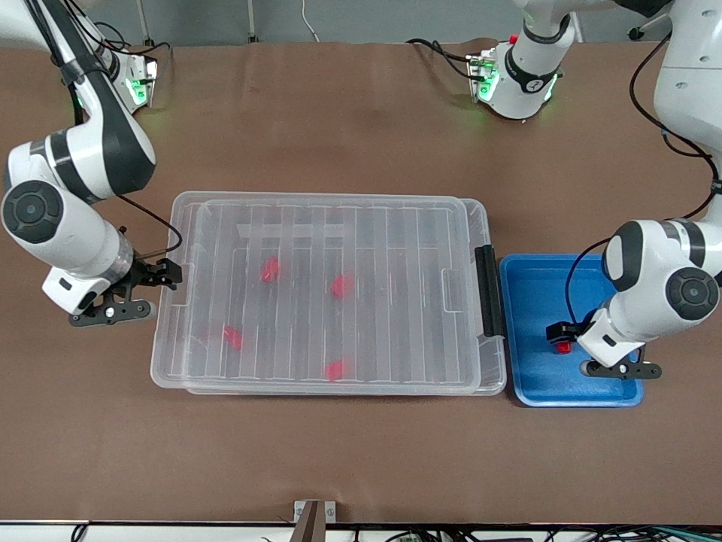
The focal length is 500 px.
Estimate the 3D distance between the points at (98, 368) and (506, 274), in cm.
92.4
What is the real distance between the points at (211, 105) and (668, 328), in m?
1.11
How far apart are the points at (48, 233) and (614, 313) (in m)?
0.81
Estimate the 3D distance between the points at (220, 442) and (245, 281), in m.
0.35
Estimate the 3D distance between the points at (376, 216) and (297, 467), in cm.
52.9
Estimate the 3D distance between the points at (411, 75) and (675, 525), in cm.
117.0
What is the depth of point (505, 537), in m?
0.96
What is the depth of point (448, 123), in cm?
129.0
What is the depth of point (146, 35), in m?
2.44
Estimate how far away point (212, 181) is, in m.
1.24
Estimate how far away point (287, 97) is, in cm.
131.7
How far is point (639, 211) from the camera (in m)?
1.19
